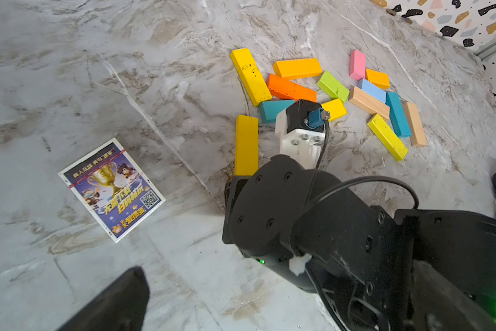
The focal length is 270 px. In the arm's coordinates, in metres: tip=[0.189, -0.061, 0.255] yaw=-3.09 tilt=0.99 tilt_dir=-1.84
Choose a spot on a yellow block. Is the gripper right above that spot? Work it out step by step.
Yellow block: pixel (244, 62)
Where the gripper would land: (179, 269)
Gap right in the image ≈ 0.052 m
Gap up in the image ≈ 0.271 m
Image right, in the arm's axes = (cos(yaw), sin(yaw)) = (cos(-3.09), sin(-3.09)) = (-0.999, -0.052)
Image up, in the arm's axes = (-sin(yaw), cos(yaw)) = (0.052, -0.999)
Move = gap right × image right + gap up × image up = 0.052 × (-0.999, -0.052) + 0.271 × (0.052, -0.999) = (-0.038, -0.273) m
New position = tip + move = (0.189, -0.061) + (-0.038, -0.273) = (0.151, -0.334) m
Distance to move = √((-0.038)² + (-0.273)²) = 0.276 m
Lined up (within 0.02 m)? 0.276 ≥ 0.02, so no
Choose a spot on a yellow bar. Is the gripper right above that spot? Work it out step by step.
Yellow bar: pixel (247, 125)
Where the gripper would land: (179, 269)
Gap right in the image ≈ 0.063 m
Gap up in the image ≈ 0.172 m
Image right, in the arm's axes = (cos(yaw), sin(yaw)) = (cos(-3.09), sin(-3.09)) = (-0.999, -0.052)
Image up, in the arm's axes = (-sin(yaw), cos(yaw)) = (0.052, -0.999)
Move = gap right × image right + gap up × image up = 0.063 × (-0.999, -0.052) + 0.172 × (0.052, -0.999) = (-0.054, -0.175) m
New position = tip + move = (0.189, -0.061) + (-0.054, -0.175) = (0.135, -0.236) m
Distance to move = √((-0.054)² + (-0.175)²) = 0.183 m
Lined up (within 0.02 m)? 0.183 ≥ 0.02, so no
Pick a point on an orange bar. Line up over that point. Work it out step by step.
Orange bar: pixel (283, 88)
Where the gripper would land: (179, 269)
Gap right in the image ≈ 0.123 m
Gap up in the image ≈ 0.245 m
Image right, in the arm's axes = (cos(yaw), sin(yaw)) = (cos(-3.09), sin(-3.09)) = (-0.999, -0.052)
Image up, in the arm's axes = (-sin(yaw), cos(yaw)) = (0.052, -0.999)
Move = gap right × image right + gap up × image up = 0.123 × (-0.999, -0.052) + 0.245 × (0.052, -0.999) = (-0.110, -0.251) m
New position = tip + move = (0.189, -0.061) + (-0.110, -0.251) = (0.079, -0.312) m
Distance to move = √((-0.110)² + (-0.251)²) = 0.274 m
Lined up before the move (within 0.02 m)? 0.274 ≥ 0.02, so no
